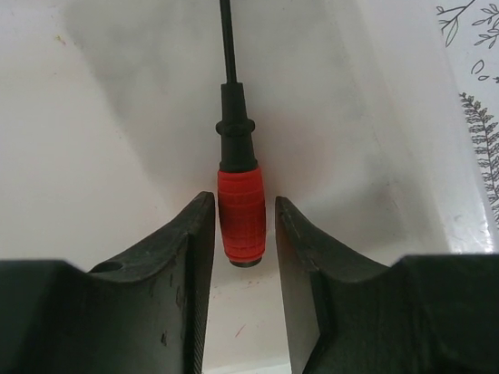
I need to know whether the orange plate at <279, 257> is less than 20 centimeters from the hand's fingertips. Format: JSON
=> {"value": null}
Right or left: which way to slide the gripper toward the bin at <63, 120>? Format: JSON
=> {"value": "left"}
